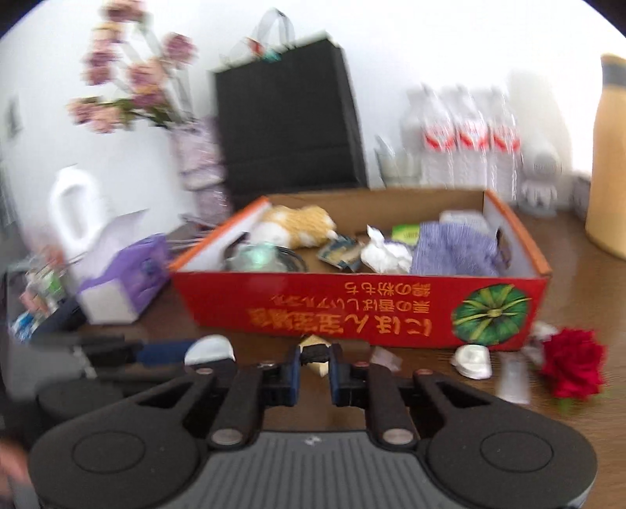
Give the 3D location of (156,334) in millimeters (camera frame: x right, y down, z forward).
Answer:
(-182, 62, 296)

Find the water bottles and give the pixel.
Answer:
(465, 137)

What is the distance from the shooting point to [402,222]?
1.272 feet

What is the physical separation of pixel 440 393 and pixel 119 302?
0.366 meters

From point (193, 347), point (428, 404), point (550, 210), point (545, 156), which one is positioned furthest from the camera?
point (550, 210)

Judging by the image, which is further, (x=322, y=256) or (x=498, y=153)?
(x=498, y=153)

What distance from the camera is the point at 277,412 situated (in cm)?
19.1

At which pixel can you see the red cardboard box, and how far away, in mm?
(352, 305), 213 mm

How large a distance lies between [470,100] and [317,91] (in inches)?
10.54

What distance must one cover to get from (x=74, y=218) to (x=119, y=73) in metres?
0.481

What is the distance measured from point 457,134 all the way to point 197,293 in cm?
46.5

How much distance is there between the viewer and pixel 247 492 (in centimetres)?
4.0

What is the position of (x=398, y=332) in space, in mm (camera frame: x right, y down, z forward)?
(64, 39, 214)

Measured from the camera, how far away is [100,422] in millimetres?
50

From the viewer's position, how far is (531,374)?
0.165 meters

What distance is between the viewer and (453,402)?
0.073 metres

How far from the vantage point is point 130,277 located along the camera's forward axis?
0.317m

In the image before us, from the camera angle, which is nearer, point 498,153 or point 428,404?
point 428,404

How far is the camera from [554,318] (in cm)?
20.3
